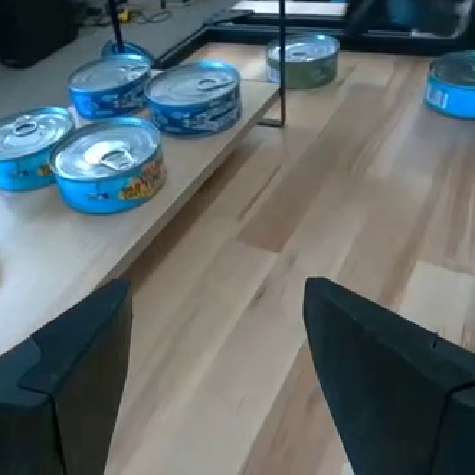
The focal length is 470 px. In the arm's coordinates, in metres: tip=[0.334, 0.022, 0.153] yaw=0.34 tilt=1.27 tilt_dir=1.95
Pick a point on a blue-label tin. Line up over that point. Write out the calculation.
Blue-label tin: at (193, 92)
Spot straight below the gripper: below the picture
Offset right in the picture ≈ -0.011 m
Offset up in the picture ≈ 0.311 m
Picture right, in the arm's axes = (cos(yaw), sin(yaw)) = (cos(0.34), sin(0.34)) = (0.943, 0.333)
Picture up, in the arm's axes = (-sin(yaw), cos(yaw)) = (-0.333, 0.943)
Move = offset right × picture right + offset up × picture up = -0.011 × (0.943, 0.333) + 0.311 × (-0.333, 0.943) = (-0.114, 0.290) m
New position = tip + move = (0.334, 0.022) + (-0.114, 0.290) = (0.220, 0.312) m
Length of the move = √((-0.114)² + 0.290²) = 0.312 m
Lined up before moving (within 0.02 m)? 0.312 ≥ 0.02, so no
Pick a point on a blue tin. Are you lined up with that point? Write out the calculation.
Blue tin: at (13, 144)
Spot straight below the gripper: below the picture
Offset right in the picture ≈ -0.162 m
Offset up in the picture ≈ 0.267 m
Picture right, in the arm's axes = (cos(yaw), sin(yaw)) = (cos(0.34), sin(0.34)) = (0.943, 0.333)
Picture up, in the arm's axes = (-sin(yaw), cos(yaw)) = (-0.333, 0.943)
Move = offset right × picture right + offset up × picture up = -0.162 × (0.943, 0.333) + 0.267 × (-0.333, 0.943) = (-0.242, 0.198) m
New position = tip + move = (0.334, 0.022) + (-0.242, 0.198) = (0.092, 0.220) m
Length of the move = √((-0.242)² + 0.198²) = 0.313 m
Lined up (within 0.02 m)? 0.313 ≥ 0.02, so no
